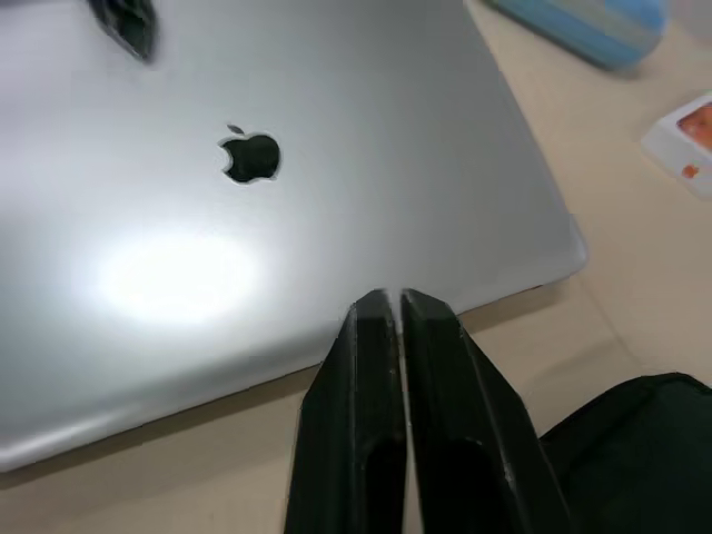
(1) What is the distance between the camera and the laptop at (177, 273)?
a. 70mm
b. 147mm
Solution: b. 147mm
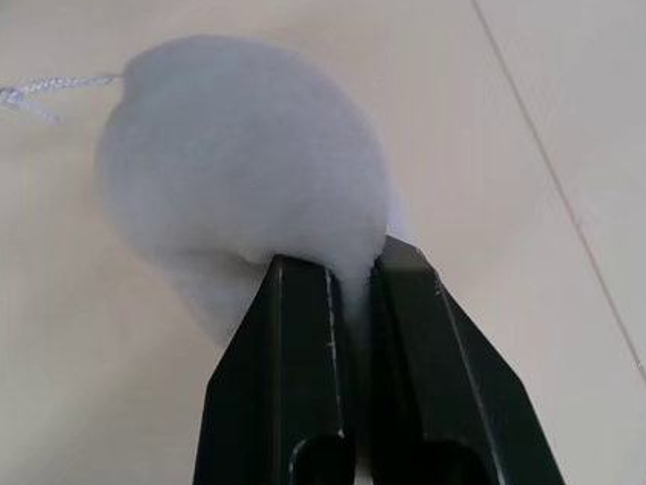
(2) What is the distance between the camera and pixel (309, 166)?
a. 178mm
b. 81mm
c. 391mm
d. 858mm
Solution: b. 81mm
